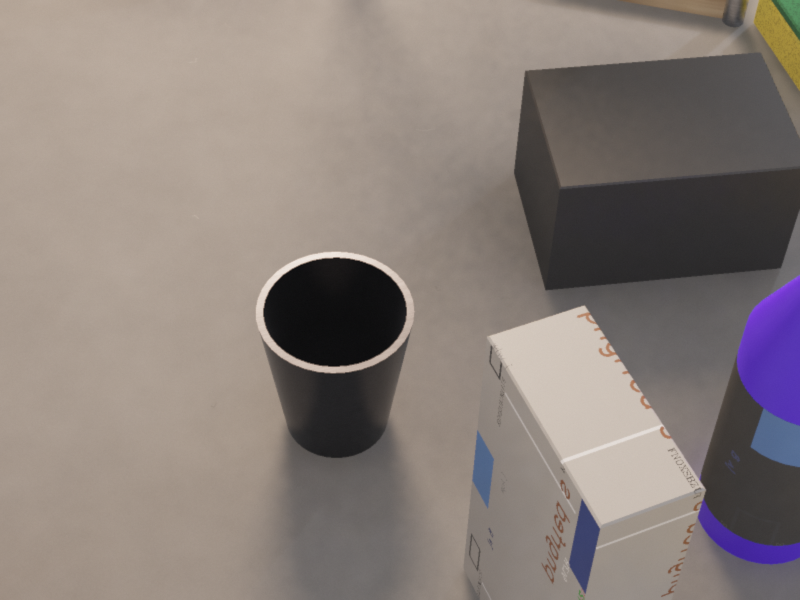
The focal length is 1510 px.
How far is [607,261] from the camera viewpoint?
737 mm

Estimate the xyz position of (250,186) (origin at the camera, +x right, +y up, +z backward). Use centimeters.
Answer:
(-7.8, 6.0, -79.2)

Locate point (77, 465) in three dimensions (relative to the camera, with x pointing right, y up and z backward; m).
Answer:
(-0.144, -0.074, -0.675)

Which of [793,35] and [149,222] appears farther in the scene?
[793,35]

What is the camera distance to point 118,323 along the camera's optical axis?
729 millimetres

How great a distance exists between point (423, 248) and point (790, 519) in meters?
0.237

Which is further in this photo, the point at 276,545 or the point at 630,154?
the point at 630,154

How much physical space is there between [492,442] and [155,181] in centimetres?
31.0

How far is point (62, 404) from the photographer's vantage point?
0.697 meters

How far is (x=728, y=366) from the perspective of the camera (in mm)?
720

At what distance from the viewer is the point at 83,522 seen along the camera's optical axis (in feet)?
2.152

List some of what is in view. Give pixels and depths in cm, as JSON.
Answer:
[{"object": "cup", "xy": [335, 331], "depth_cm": 68.7}]

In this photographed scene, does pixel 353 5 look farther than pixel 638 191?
Yes

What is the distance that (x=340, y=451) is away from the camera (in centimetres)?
67.5

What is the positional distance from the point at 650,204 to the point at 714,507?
150mm

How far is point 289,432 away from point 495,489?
149 millimetres

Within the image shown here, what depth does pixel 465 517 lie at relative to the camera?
26.04 inches

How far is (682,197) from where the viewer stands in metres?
0.710
